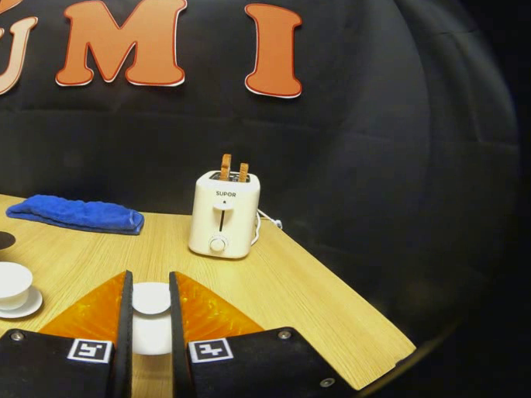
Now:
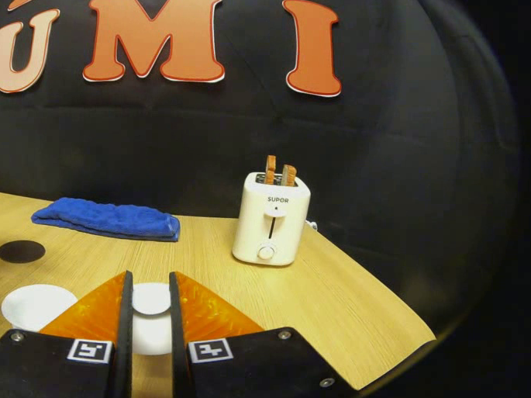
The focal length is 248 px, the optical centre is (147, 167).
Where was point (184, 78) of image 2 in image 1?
[147, 82]
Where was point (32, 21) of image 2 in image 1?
[13, 27]
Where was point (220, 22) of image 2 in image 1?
[183, 28]
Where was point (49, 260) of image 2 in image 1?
[18, 249]
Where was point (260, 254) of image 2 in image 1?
[211, 246]
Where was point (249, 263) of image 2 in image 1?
[203, 255]
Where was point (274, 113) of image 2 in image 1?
[233, 114]
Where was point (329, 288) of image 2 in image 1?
[282, 281]
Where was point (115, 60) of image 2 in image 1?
[85, 66]
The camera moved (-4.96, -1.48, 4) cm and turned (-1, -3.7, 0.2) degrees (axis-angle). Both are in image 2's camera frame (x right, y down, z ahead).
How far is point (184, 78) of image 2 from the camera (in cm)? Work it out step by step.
In image 1: (147, 82)
Lens distortion: too large to triangulate
Depth ~ 55.1 cm
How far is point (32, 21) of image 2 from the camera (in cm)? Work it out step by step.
In image 1: (13, 27)
Lens distortion: too large to triangulate
Depth ~ 64.2 cm
